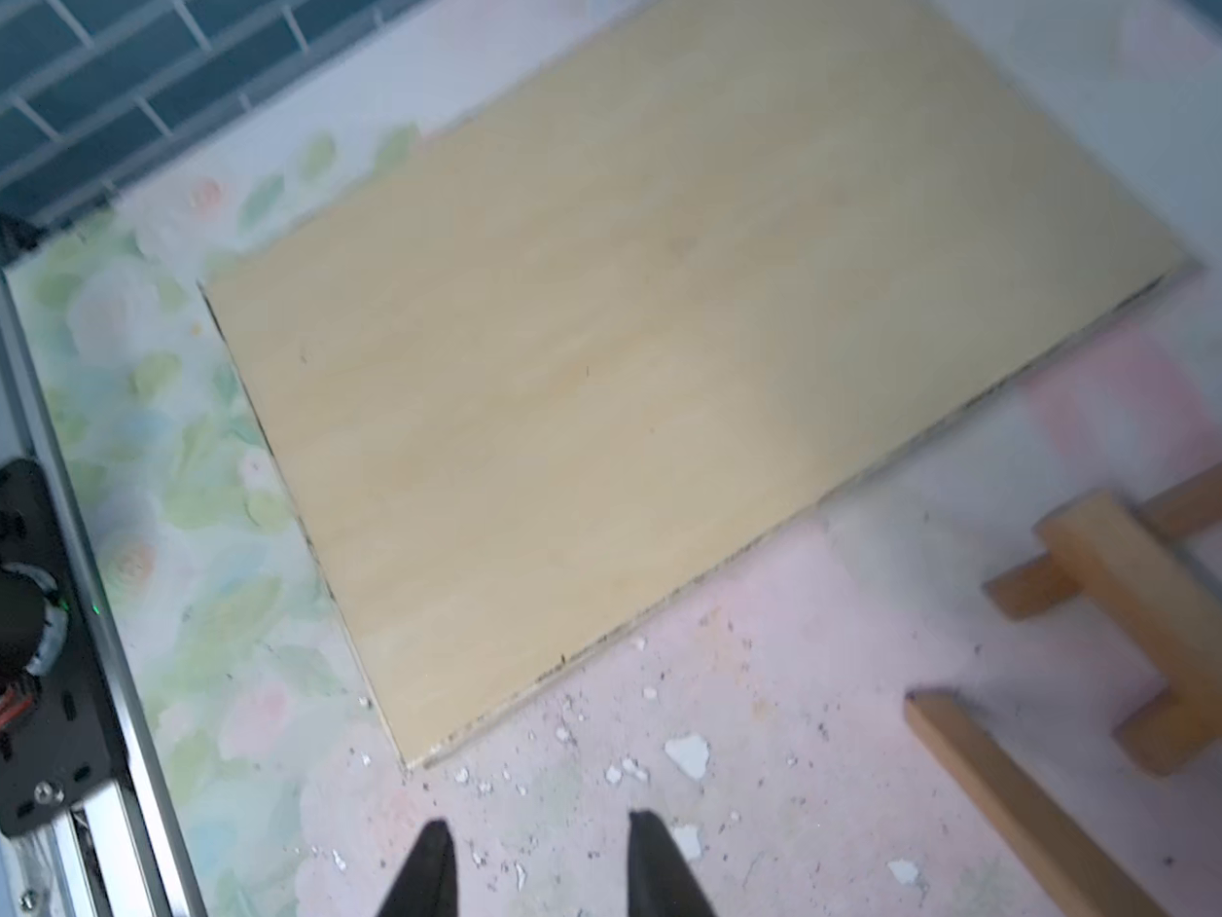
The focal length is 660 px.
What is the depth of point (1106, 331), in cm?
34.0
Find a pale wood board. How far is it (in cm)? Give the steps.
Location: (766, 231)
Edge pixels: (306, 527), (998, 77)
Apparent size = √((998 − 306)² + (527 − 77)²) = 825 px
Physical size ≈ 46.1 cm
Distance = focal length × physical size / apparent size = 660 × 46.1 / 825 = 36.9 cm
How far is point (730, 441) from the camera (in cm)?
34.2
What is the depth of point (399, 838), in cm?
33.0
